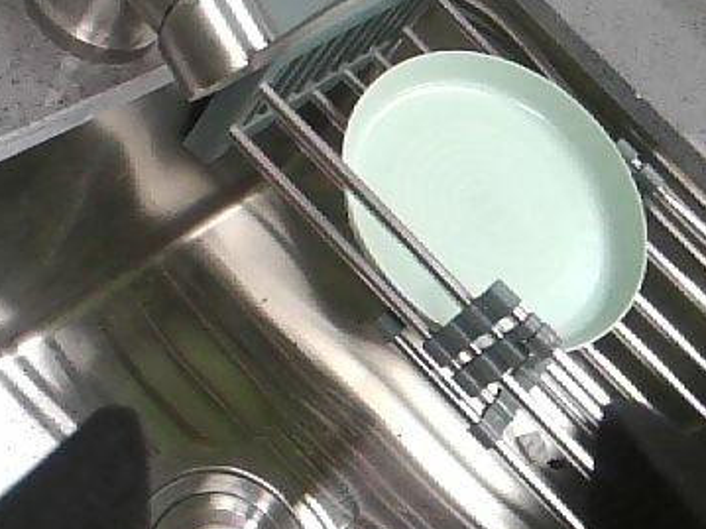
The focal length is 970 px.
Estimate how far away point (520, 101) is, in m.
0.580
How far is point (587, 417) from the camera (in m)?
0.517
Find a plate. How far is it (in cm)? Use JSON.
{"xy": [496, 207], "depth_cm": 54.7}
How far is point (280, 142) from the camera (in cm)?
50.3
